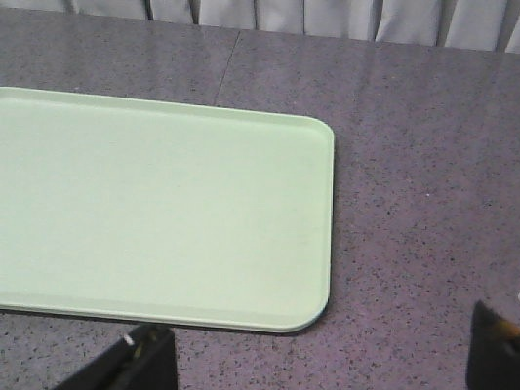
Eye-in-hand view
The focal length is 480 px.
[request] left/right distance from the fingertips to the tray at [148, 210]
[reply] 14.0 cm to the left
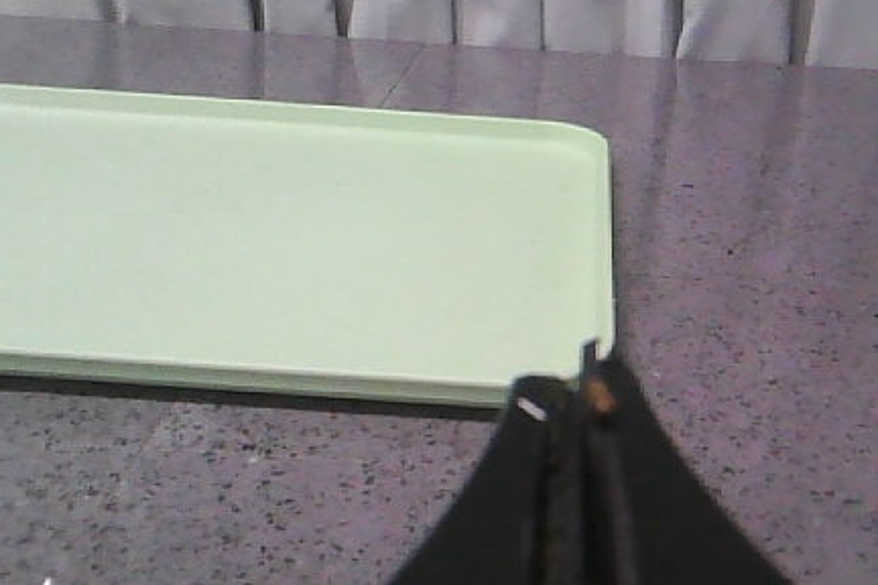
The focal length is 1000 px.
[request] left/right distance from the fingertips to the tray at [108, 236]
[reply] 18.1 cm to the left
